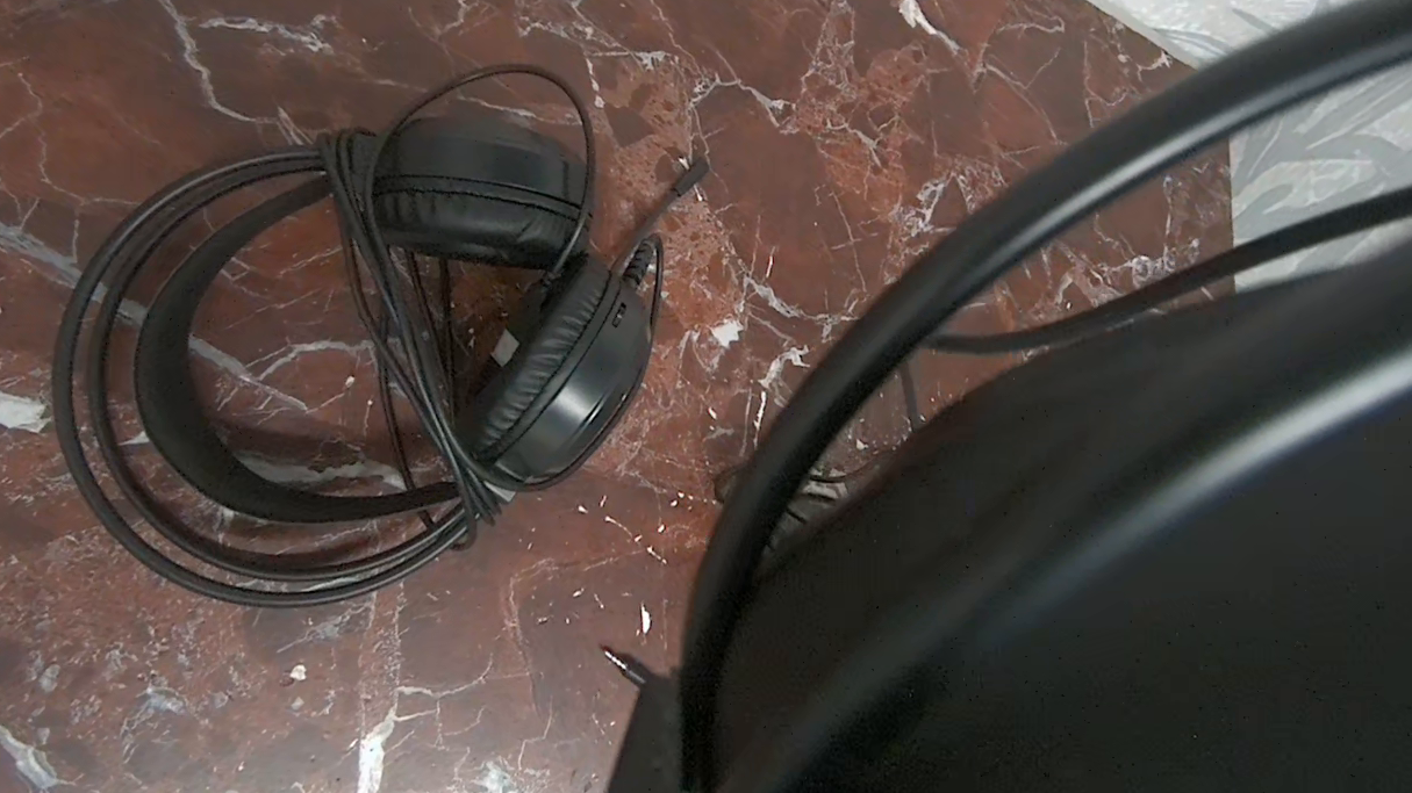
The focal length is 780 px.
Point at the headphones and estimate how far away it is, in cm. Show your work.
Position in the image: (454, 189)
Edge pixels: (322, 140), (470, 538)
Span in the image = √((470 − 322)² + (538 − 140)²) = 425 px
Physical span ≈ 17.0 cm
Depth = focal length × physical span ÷ span in the image = 780 × 17.0 ÷ 425 = 31.2 cm
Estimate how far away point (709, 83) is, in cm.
50.2
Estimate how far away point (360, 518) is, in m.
0.34
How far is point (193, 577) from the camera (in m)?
0.30
